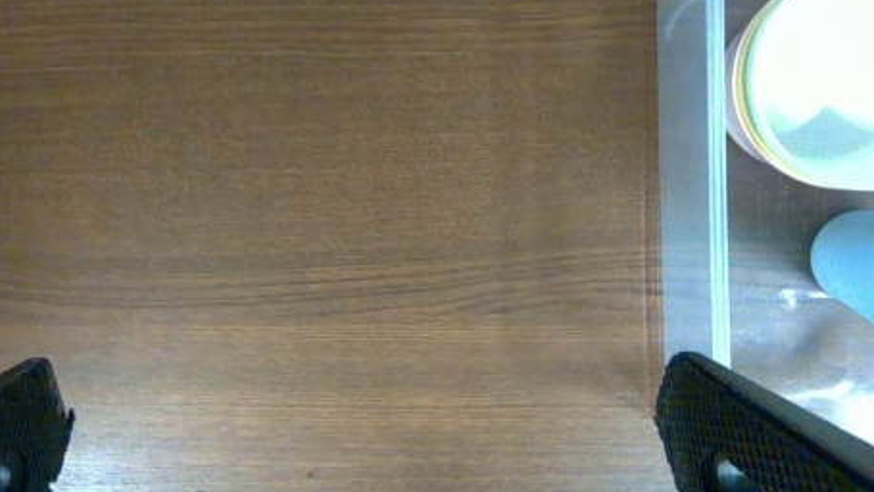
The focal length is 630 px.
> The container near column 748, row 312 is on the left or the right of the end effector?
right
> How far does the container near column 748, row 312 lie from the point of view of this shot? Report lengths in centimetres.
40
